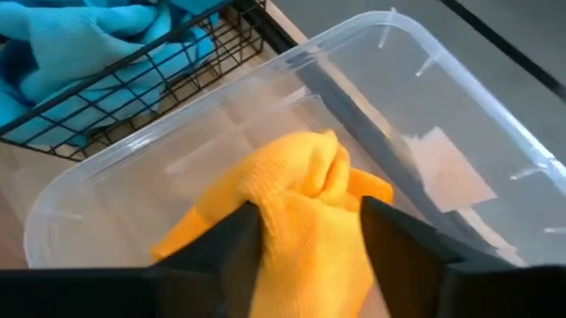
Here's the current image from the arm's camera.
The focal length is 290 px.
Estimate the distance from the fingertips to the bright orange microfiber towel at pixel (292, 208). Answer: 0.012 m
